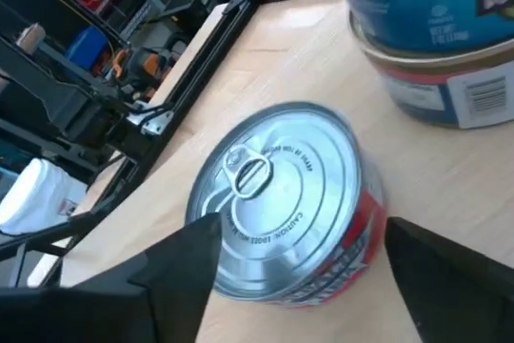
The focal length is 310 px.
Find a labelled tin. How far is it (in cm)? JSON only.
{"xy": [287, 181], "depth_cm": 11.4}
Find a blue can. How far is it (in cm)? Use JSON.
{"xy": [412, 25], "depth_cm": 8.7}
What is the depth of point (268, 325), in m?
0.127
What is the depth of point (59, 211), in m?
1.886
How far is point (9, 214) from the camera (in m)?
1.742
